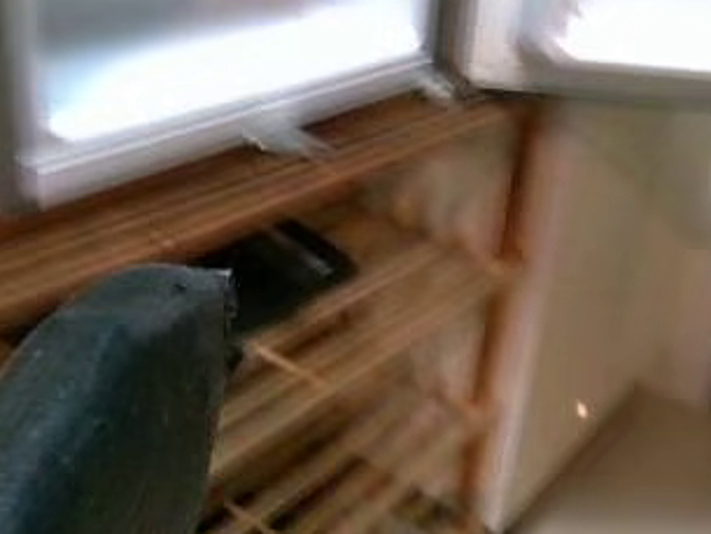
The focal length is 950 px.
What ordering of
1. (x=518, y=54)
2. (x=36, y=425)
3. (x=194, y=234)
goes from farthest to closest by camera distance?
(x=518, y=54)
(x=194, y=234)
(x=36, y=425)

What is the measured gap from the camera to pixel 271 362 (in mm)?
754

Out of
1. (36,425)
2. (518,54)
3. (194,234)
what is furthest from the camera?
(518,54)

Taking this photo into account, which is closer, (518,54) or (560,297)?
(518,54)

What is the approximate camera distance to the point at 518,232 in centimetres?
89.1

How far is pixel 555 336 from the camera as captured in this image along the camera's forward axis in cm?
97.8

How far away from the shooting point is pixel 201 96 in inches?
23.91

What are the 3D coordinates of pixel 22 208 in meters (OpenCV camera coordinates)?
(-0.172, -0.032, 0.522)

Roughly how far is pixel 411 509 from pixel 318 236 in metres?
0.39

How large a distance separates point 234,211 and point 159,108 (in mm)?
78

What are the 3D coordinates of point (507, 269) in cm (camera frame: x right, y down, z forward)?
(14.6, 0.1, 89.8)

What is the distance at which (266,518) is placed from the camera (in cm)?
84.4

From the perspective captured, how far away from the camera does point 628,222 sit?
3.358 ft

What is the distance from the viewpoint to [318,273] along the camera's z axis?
80.1cm

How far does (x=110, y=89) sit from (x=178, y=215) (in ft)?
0.35

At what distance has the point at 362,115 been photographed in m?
0.70

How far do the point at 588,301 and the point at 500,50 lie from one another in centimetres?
40.1

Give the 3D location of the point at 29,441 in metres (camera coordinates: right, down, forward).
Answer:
(-0.021, 0.011, 0.067)

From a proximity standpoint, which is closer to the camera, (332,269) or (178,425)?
(178,425)

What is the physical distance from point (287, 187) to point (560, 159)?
334 millimetres

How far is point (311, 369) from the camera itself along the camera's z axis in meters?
0.74

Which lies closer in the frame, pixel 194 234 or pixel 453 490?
pixel 194 234

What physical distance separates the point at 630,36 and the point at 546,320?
1.153ft
